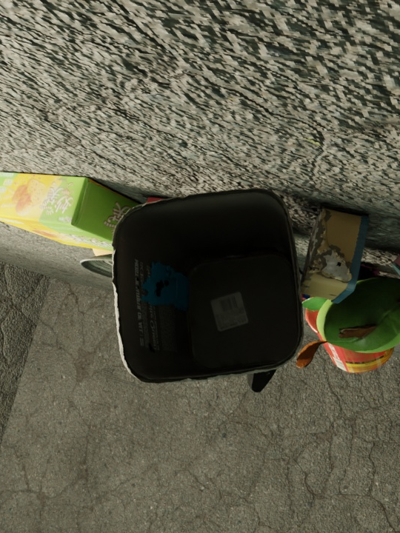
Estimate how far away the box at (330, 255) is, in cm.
79.4
